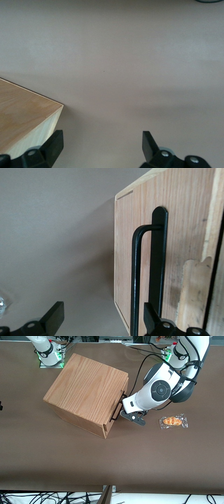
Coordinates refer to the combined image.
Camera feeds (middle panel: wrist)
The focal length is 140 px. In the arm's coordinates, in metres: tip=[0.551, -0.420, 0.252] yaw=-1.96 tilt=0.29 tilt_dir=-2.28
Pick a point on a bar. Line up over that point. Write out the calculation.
Bar: pixel (134, 279)
Where the gripper would land: (85, 251)
Gap right in the picture: about 0.038 m
Gap up in the picture: about 0.021 m (measured parallel to the ground, though from here the point appears below the landing spot)
Picture right, in the arm's axes = (cos(yaw), sin(yaw)) = (cos(-1.96), sin(-1.96)) = (-0.379, -0.925)
Picture up, in the arm's axes = (-sin(yaw), cos(yaw)) = (0.925, -0.379)
Move = gap right * picture right + gap up * picture up = 0.038 * (-0.379, -0.925) + 0.021 * (0.925, -0.379) = (0.005, -0.043) m
Target = tip + move = (0.551, -0.420) + (0.005, -0.043) = (0.556, -0.463) m
Length of the move = sqrt(0.005^2 + (-0.043)^2) = 0.043 m
Already lined up (within 0.02 m)? 0.043 >= 0.02, so no
